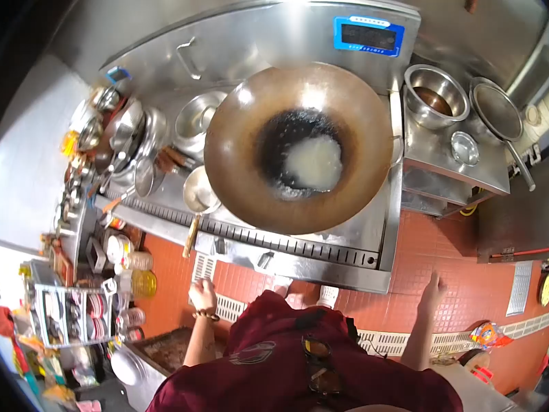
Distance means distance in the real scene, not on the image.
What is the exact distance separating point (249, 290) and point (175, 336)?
2.222 feet

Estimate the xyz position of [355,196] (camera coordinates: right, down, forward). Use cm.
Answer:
(22.8, -2.6, 56.3)

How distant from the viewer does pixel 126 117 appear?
0.939 m

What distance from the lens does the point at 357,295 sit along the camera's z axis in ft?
4.109

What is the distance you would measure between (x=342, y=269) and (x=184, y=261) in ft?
4.344

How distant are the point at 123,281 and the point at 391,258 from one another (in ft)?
7.036

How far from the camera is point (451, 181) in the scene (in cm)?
84.1

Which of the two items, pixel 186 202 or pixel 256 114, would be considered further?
pixel 186 202

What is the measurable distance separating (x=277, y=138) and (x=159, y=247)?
1800 mm

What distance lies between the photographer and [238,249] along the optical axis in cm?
72.5

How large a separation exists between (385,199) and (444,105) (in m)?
0.533

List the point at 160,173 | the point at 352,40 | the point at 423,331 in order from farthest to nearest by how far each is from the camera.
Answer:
1. the point at 160,173
2. the point at 352,40
3. the point at 423,331

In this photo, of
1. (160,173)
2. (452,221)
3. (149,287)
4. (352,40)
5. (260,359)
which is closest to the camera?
(260,359)

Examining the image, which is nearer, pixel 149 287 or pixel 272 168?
pixel 272 168

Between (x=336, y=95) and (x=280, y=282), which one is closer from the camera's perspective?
(x=336, y=95)

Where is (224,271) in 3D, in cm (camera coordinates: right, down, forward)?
(-39.8, 51.6, 157.4)

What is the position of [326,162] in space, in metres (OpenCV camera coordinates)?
(0.176, -0.147, 0.696)

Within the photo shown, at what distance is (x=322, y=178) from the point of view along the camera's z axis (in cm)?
69.0

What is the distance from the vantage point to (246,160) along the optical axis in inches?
29.43

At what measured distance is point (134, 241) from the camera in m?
1.710

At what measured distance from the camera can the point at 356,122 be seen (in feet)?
2.033

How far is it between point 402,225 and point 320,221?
3.564ft

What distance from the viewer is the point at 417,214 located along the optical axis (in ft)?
4.160
